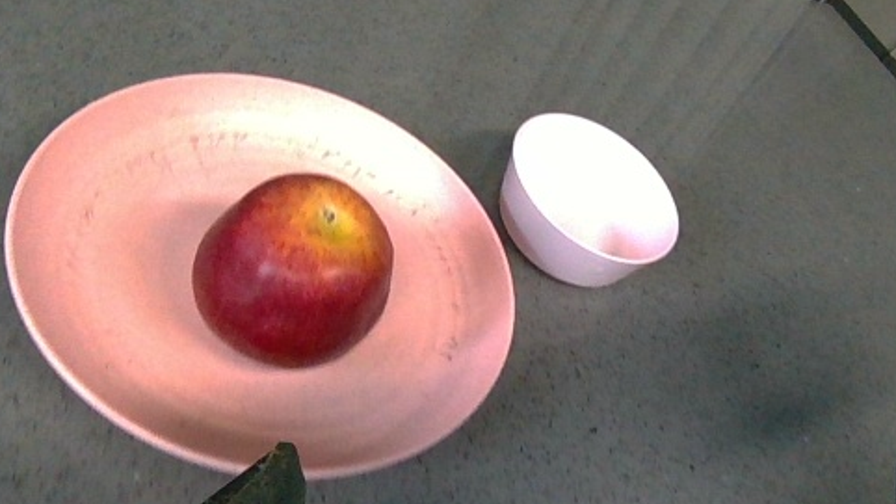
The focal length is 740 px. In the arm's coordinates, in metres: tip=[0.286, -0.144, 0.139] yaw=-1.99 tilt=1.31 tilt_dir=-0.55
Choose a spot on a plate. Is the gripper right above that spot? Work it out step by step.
Plate: pixel (114, 201)
Where the gripper would land: below the image
Error right in the image ≈ -0.122 m
Error up in the image ≈ 0.212 m
Image right, in the arm's axes = (cos(yaw), sin(yaw)) = (cos(-1.99), sin(-1.99)) = (-0.407, -0.913)
Image up, in the arm's axes = (-sin(yaw), cos(yaw)) = (0.913, -0.407)
Move = error right * image right + error up * image up = -0.122 * (-0.407, -0.913) + 0.212 * (0.913, -0.407) = (0.243, 0.025) m
New position = tip + move = (0.286, -0.144) + (0.243, 0.025) = (0.529, -0.119) m
Length of the move = sqrt(0.243^2 + 0.025^2) = 0.244 m
Lined up (within 0.02 m)? 0.244 >= 0.02, so no
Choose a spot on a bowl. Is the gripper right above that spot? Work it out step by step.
Bowl: pixel (590, 211)
Where the gripper would land: below the image
Error right in the image ≈ 0.133 m
Error up in the image ≈ 0.345 m
Image right, in the arm's axes = (cos(yaw), sin(yaw)) = (cos(-1.99), sin(-1.99)) = (-0.407, -0.913)
Image up, in the arm's axes = (-sin(yaw), cos(yaw)) = (0.913, -0.407)
Move = error right * image right + error up * image up = 0.133 * (-0.407, -0.913) + 0.345 * (0.913, -0.407) = (0.261, -0.262) m
New position = tip + move = (0.286, -0.144) + (0.261, -0.262) = (0.547, -0.406) m
Length of the move = sqrt(0.261^2 + (-0.262)^2) = 0.370 m
Lined up (within 0.02 m)? 0.370 >= 0.02, so no
